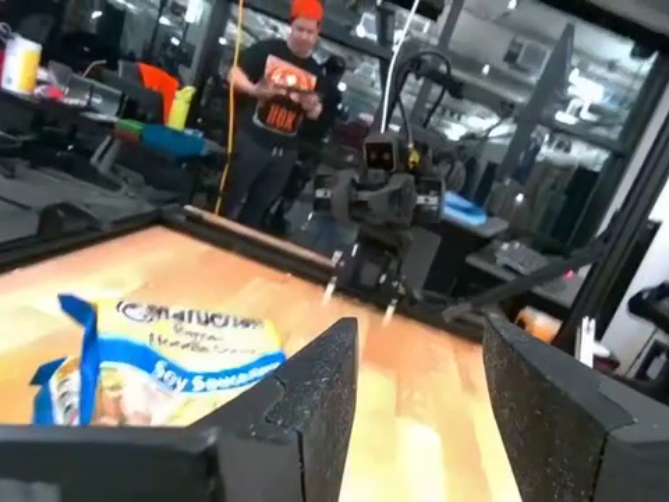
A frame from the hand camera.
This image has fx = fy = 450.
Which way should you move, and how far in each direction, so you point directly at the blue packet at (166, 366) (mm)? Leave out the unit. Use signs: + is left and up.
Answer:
127, -86
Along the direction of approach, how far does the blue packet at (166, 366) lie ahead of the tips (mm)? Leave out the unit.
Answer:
115
